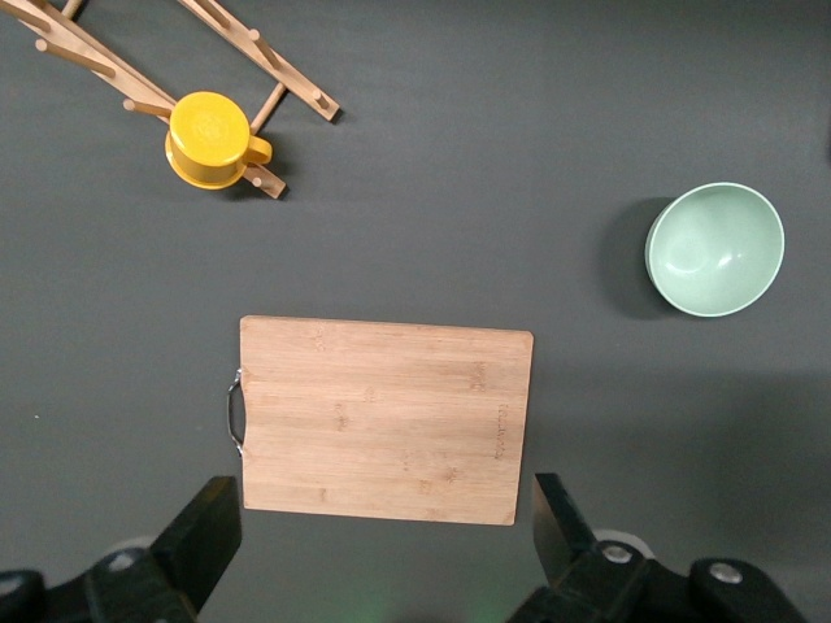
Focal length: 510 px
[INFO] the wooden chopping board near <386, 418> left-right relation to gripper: left
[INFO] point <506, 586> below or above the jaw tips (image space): below
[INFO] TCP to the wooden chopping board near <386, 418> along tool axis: 41.4 centimeters
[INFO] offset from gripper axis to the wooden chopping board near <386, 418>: 2.9 centimeters left; 9.2 centimeters down
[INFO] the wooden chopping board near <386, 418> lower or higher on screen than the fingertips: higher
